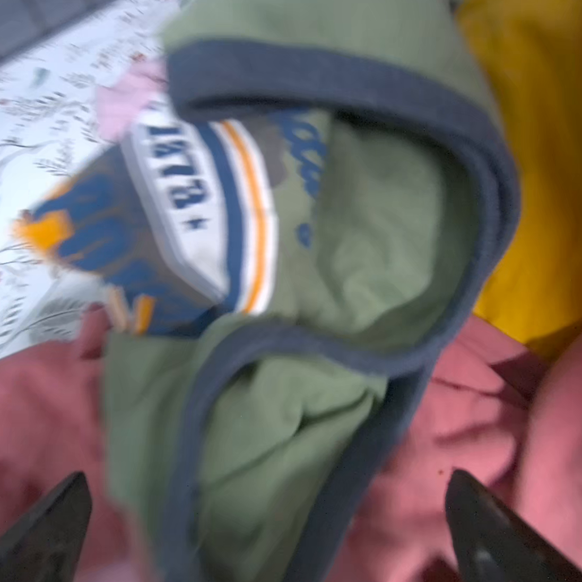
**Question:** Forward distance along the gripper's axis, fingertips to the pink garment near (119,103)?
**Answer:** around 0.261 m

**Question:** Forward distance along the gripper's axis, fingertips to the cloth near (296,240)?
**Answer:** around 0.048 m

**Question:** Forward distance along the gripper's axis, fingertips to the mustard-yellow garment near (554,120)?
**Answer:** around 0.092 m

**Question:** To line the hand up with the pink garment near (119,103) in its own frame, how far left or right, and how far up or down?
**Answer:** left by 0.115 m, then up by 0.083 m

